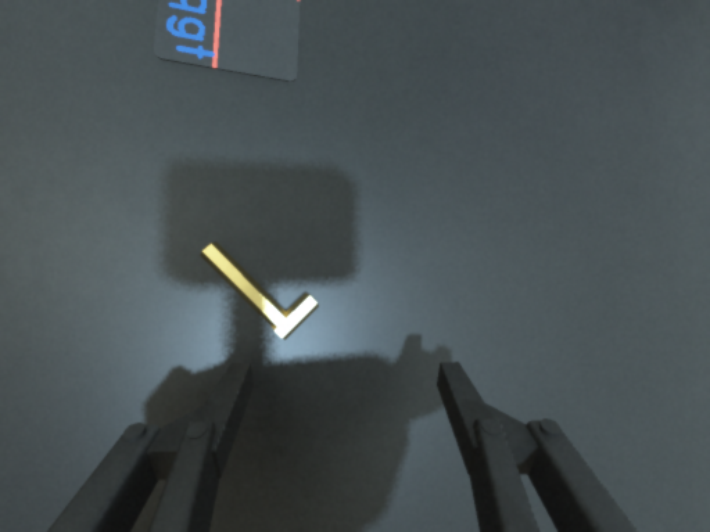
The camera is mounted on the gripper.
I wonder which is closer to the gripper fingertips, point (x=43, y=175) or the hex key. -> the hex key
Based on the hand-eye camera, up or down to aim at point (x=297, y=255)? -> up
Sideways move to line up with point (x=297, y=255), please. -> left: 1.9 cm
